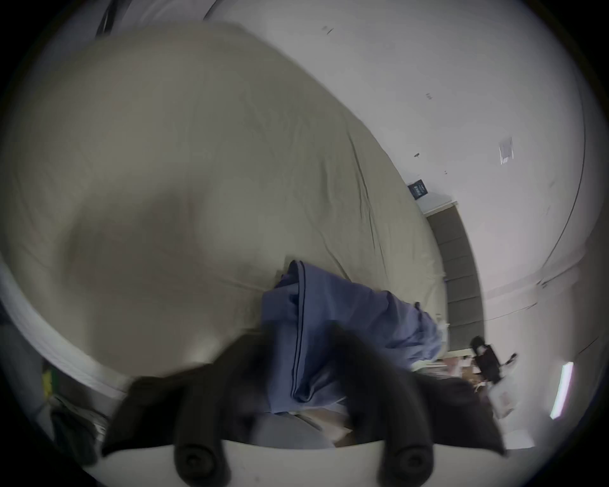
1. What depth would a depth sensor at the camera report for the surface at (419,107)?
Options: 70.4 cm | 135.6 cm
70.4 cm
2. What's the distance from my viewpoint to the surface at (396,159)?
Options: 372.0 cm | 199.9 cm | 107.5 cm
107.5 cm
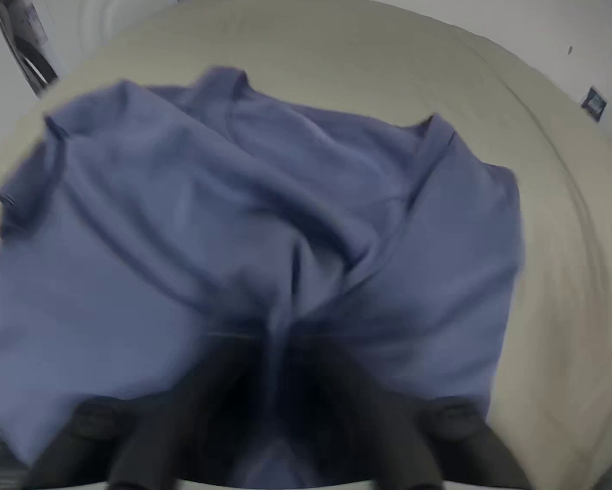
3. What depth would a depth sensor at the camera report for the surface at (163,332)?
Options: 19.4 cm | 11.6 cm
11.6 cm
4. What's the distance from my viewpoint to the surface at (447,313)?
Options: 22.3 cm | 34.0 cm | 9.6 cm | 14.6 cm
14.6 cm
